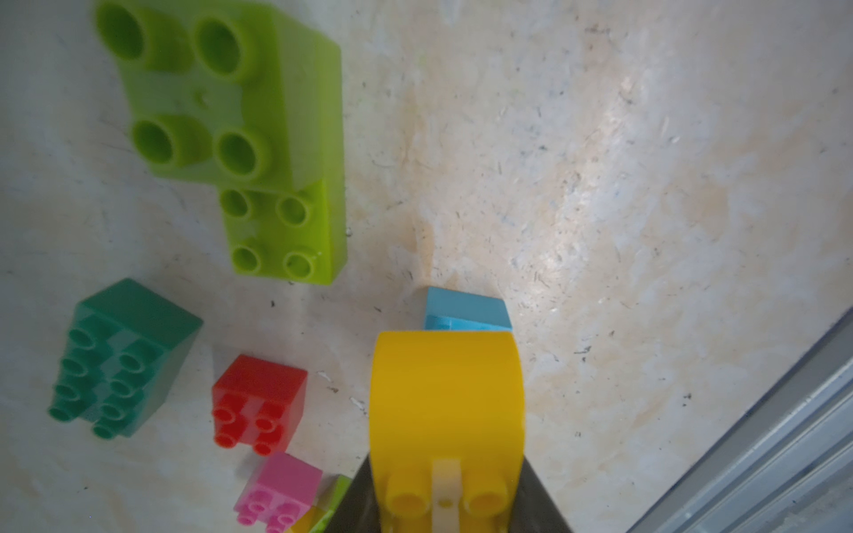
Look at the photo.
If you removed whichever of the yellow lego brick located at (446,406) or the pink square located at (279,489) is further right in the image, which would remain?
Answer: the pink square
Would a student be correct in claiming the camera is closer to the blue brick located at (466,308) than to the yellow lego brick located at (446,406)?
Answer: no
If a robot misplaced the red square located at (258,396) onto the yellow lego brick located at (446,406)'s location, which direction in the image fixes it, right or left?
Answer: left
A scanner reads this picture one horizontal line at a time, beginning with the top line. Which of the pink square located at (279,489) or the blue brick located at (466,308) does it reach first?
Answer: the blue brick
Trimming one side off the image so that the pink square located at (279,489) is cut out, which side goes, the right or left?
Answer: left
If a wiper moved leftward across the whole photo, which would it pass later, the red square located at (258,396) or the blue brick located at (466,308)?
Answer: the red square
